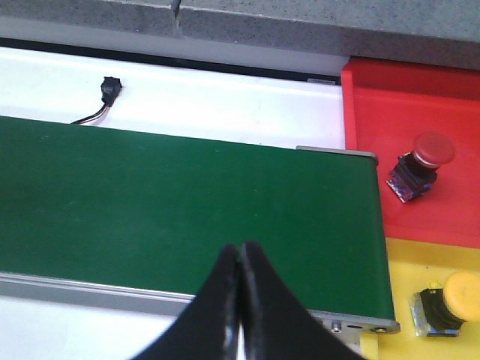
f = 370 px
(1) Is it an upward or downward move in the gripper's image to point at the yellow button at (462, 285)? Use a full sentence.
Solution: In the camera picture, the vertical way to aim at the yellow button at (462, 285) is down.
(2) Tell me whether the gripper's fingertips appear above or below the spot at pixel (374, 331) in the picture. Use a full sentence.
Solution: In the picture, the gripper's fingertips are above the spot at pixel (374, 331).
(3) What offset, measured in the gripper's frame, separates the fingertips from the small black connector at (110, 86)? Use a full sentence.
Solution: To land the fingertips on the small black connector at (110, 86), translate the gripper 159 millimetres left, 9 millimetres up and 371 millimetres forward.
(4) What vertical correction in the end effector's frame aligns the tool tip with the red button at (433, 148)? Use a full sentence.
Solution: The up/down offset of the red button at (433, 148) from the tool axis, in the gripper frame, is 28 millimetres down.
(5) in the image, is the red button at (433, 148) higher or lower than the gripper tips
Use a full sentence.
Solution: The red button at (433, 148) is higher in the image.
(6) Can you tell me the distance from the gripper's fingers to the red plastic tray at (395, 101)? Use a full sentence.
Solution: Distance from the claw tips to the red plastic tray at (395, 101) is estimated at 431 millimetres.
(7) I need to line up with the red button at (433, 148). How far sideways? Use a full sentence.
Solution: Centering the tool tip on the red button at (433, 148) calls for a sideways translation of 179 millimetres right.
